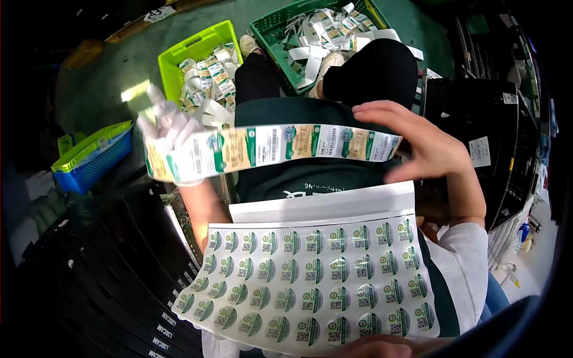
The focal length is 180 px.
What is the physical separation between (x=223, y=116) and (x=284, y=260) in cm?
76.5

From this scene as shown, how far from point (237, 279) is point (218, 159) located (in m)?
0.16

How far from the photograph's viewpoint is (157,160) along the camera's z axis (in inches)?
8.05

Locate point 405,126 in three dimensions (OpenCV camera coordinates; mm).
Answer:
(136, -60, 167)

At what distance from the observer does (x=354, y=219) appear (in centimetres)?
15.2

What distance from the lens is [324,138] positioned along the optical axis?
1.043ft

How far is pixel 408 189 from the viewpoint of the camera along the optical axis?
0.14m

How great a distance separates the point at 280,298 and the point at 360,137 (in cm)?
30.5

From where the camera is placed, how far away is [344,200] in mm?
171

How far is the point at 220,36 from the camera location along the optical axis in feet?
2.08

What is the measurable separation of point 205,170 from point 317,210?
15.9 cm

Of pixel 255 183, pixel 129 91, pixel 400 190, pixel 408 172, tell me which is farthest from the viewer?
pixel 129 91

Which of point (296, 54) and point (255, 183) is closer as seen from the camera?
point (255, 183)

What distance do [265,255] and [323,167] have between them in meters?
0.23

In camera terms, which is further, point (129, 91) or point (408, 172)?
point (129, 91)

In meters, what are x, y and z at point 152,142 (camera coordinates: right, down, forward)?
(-0.171, -0.048, 0.190)

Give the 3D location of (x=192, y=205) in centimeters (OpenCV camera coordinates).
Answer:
(-16.1, 4.7, 29.3)

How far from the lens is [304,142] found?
308mm

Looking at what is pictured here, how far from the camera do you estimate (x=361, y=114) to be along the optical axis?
0.19 m

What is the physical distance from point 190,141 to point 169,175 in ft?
0.19

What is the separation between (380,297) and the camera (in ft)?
0.33

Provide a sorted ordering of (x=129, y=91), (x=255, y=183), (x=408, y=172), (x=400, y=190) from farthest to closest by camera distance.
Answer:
(x=129, y=91)
(x=255, y=183)
(x=408, y=172)
(x=400, y=190)
